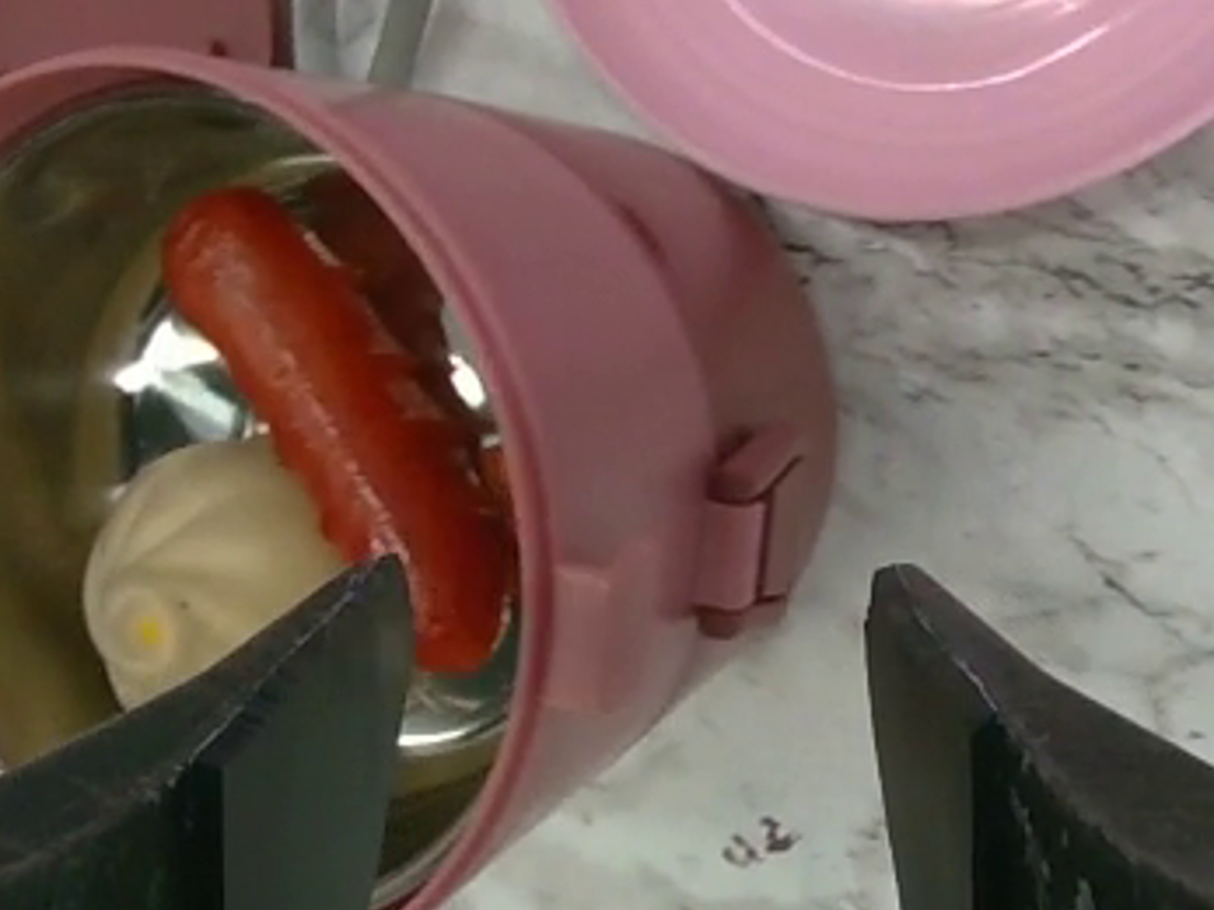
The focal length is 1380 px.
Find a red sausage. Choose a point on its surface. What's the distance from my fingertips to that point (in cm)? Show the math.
Where the fingertips would meet: at (632, 595), depth ≈ 14.9 cm
Red sausage: at (383, 460), depth ≈ 23.0 cm
Forward = object depth - fingertip depth = 23.0 - 14.9 = 8.1 cm
Right of the fingertips ≈ -4.5 cm
Down from the fingertips ≈ -1.2 cm
Straight-line distance = √(forward² + right² + down²) = √(8.1² + (-4.5)² + (-1.2)²) = 9.3 cm
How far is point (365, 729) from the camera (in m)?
0.127
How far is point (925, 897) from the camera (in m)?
0.110
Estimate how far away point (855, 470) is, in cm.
33.2
